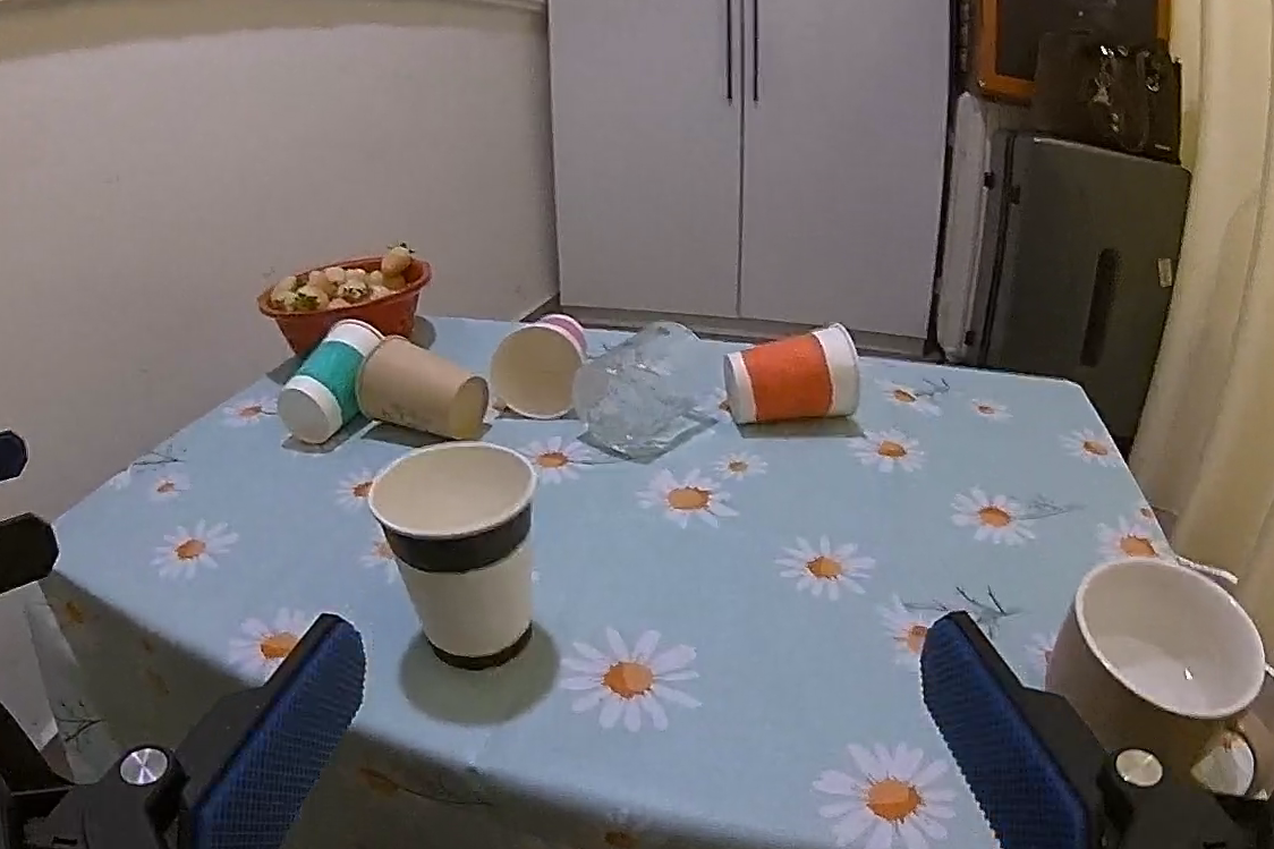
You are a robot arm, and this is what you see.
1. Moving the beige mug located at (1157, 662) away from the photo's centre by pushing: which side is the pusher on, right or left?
Left
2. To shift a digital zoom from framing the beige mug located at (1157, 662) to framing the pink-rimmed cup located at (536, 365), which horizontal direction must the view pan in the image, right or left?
Left
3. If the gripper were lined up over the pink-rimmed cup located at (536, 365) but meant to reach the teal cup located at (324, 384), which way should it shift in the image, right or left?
Left
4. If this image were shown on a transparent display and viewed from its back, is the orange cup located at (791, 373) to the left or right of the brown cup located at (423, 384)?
Left
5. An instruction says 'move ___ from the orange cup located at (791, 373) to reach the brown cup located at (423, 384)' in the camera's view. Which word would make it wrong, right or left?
Right
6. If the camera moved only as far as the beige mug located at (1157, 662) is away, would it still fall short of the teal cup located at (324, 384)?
Yes
